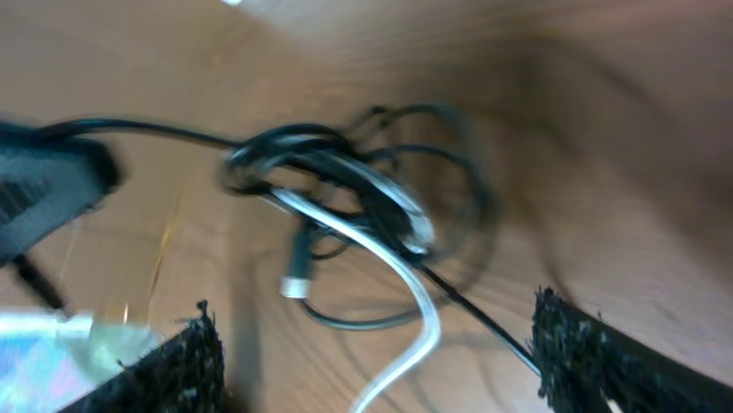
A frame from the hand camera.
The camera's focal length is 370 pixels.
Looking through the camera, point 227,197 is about 0.619m away.
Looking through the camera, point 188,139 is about 0.906m away.
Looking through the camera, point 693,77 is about 0.167m away.
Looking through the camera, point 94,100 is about 0.787m away.
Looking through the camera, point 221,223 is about 0.612m away.
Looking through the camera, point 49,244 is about 0.763m away.
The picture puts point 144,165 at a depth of 0.856m.
